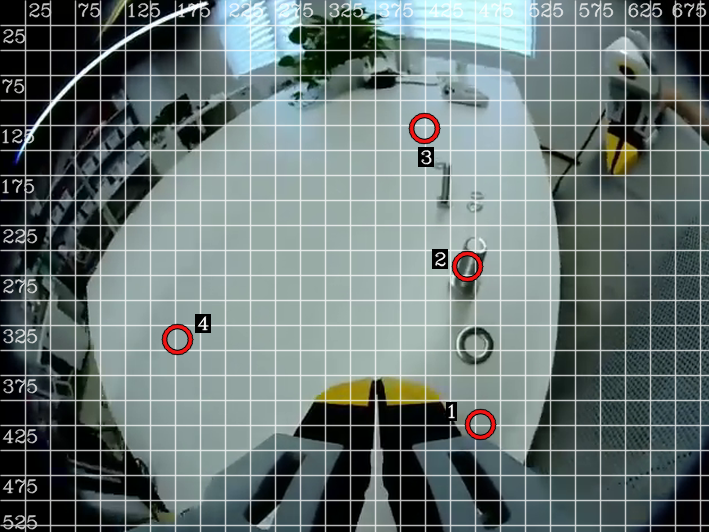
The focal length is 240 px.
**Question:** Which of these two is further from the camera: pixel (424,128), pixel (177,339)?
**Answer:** pixel (424,128)

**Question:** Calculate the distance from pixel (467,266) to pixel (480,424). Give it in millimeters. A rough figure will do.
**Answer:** 139 millimeters

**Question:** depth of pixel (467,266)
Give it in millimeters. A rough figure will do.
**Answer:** 179 millimeters

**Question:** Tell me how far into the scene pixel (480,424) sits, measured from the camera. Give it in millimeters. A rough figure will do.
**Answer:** 148 millimeters

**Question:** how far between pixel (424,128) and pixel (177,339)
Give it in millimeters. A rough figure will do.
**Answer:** 582 millimeters

